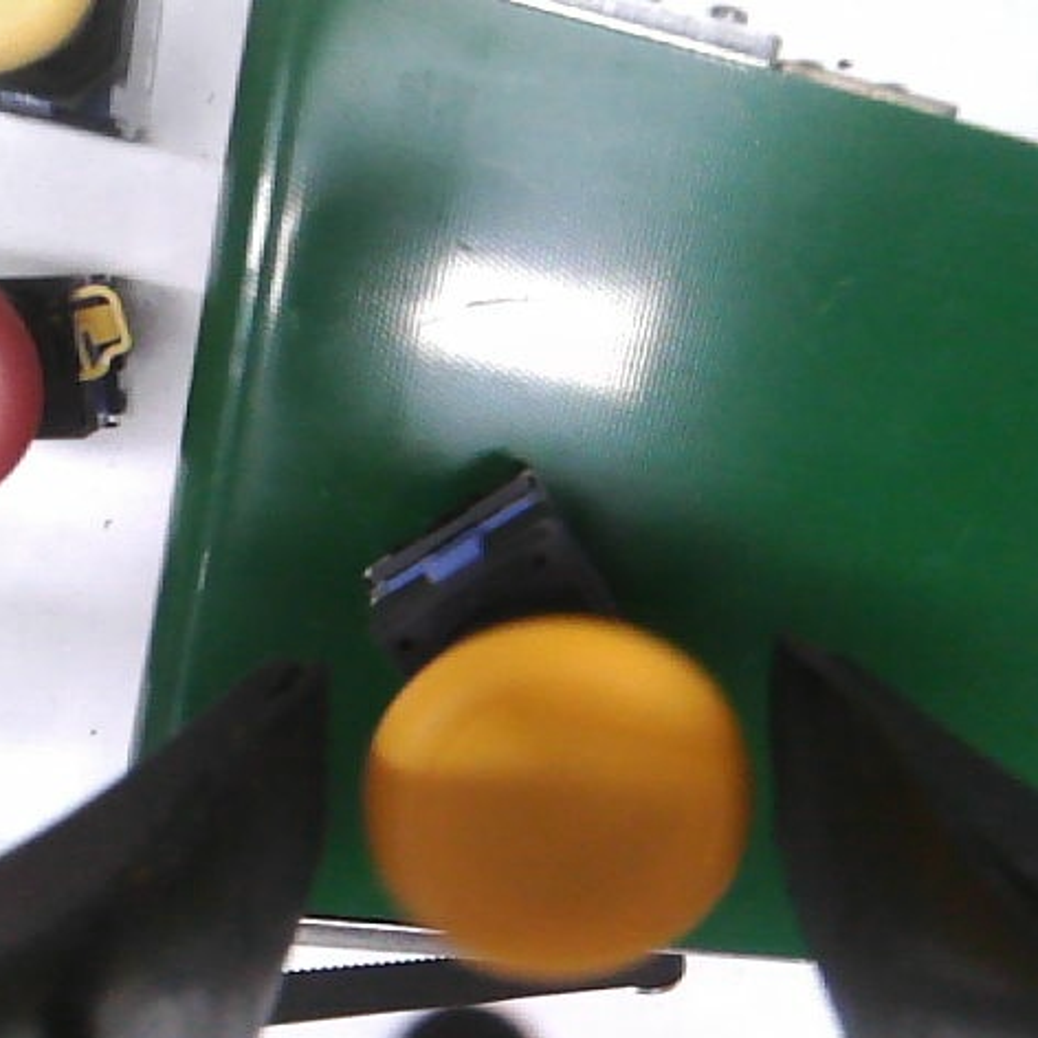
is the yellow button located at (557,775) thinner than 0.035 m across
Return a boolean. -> False
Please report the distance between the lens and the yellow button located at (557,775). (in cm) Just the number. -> 12.5
